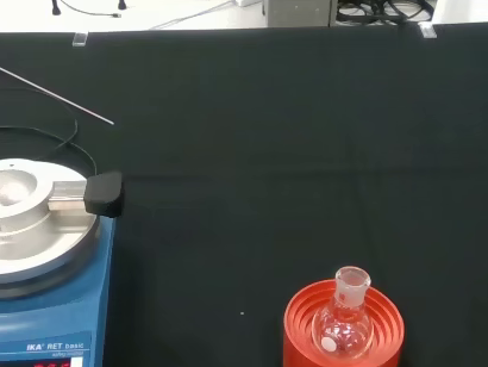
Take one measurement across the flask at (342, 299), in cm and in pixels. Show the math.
Physical size ~ 7.2 cm
Edges: (342, 267), (342, 359)
Size in pixels = 359 - 267 = 92 px
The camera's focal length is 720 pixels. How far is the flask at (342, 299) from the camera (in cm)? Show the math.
Distance from the camera = focal length * physical size / size in pixels = 720 * 7.2 / 92 = 56.3 cm
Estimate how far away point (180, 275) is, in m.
0.685
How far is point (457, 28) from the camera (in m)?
1.071
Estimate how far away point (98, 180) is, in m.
0.607
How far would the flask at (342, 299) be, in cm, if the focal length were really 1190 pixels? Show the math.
Distance from the camera = focal length * physical size / size in pixels = 1190 * 7.2 / 92 = 93.1 cm
